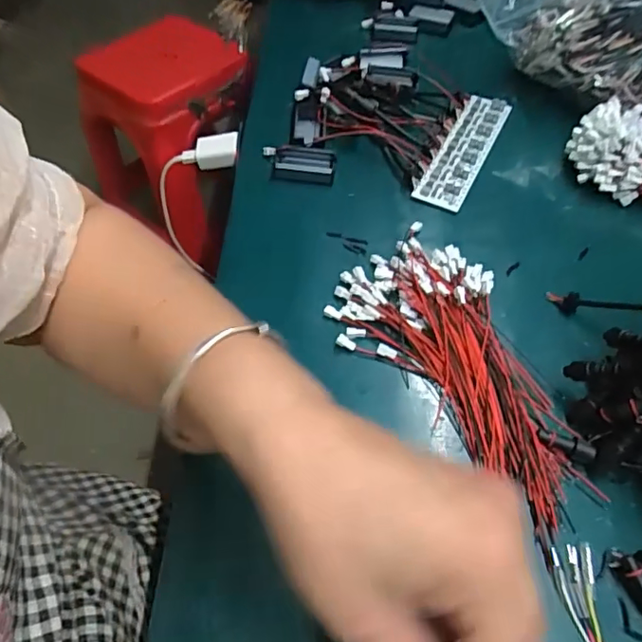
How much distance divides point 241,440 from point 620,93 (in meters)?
0.471

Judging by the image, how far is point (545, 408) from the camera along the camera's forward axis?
327 millimetres

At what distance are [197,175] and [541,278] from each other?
399 mm

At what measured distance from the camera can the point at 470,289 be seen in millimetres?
370

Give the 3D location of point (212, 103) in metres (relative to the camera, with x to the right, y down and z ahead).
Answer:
(-0.215, -0.431, 1.071)

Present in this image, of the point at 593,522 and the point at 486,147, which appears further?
the point at 486,147

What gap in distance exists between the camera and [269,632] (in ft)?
0.834

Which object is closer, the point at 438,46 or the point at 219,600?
the point at 219,600

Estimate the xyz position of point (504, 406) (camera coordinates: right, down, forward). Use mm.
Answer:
(111, 51, 316)

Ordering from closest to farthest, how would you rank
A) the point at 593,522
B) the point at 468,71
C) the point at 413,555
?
the point at 413,555, the point at 593,522, the point at 468,71

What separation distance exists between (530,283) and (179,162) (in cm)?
41.0

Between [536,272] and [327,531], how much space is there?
0.300 metres

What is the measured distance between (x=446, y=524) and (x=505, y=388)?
0.185 m

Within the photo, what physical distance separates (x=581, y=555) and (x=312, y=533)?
0.591ft

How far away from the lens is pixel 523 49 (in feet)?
1.704

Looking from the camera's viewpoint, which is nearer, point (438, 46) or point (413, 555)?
point (413, 555)

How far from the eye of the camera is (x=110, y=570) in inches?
12.80

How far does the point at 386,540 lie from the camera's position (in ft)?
0.522

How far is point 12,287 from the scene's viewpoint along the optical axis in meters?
0.232

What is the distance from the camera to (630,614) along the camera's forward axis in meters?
0.257

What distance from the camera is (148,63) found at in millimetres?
1184

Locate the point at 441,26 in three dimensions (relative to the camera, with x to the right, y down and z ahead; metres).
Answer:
(0.137, -0.333, 0.613)

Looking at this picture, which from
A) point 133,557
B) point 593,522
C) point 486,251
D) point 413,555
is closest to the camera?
point 413,555
